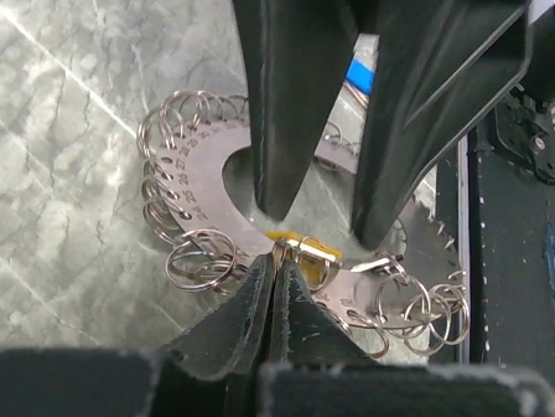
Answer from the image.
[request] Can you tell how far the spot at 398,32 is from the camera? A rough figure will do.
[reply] around 11 cm
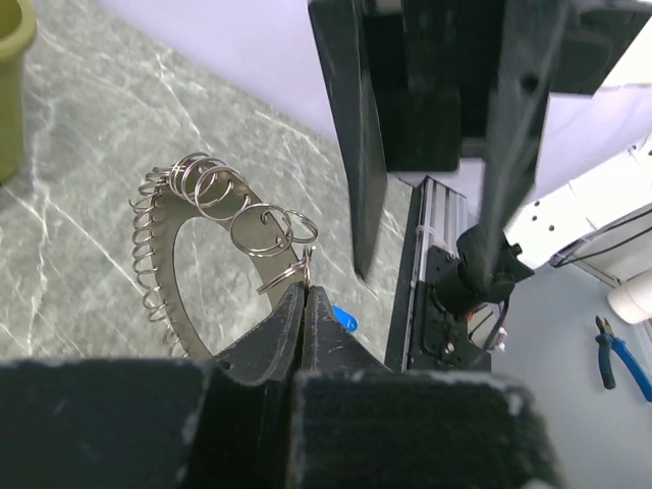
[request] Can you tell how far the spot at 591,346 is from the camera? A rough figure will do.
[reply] around 68 cm
